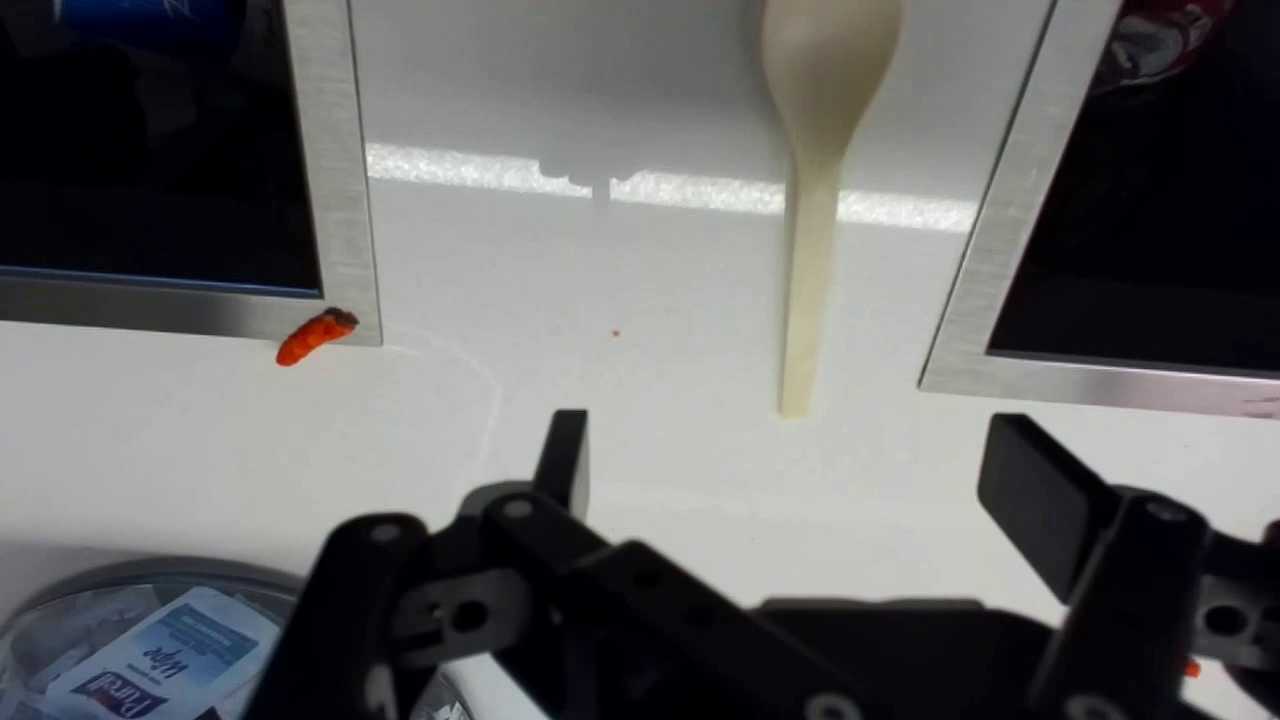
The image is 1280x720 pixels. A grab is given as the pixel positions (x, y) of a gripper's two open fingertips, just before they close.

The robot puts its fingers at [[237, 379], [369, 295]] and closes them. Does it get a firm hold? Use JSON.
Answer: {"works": false, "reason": "slips"}

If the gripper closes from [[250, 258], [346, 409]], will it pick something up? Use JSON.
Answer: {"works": true}

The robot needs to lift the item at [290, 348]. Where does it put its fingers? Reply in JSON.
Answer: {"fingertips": [[285, 299], [332, 371]]}

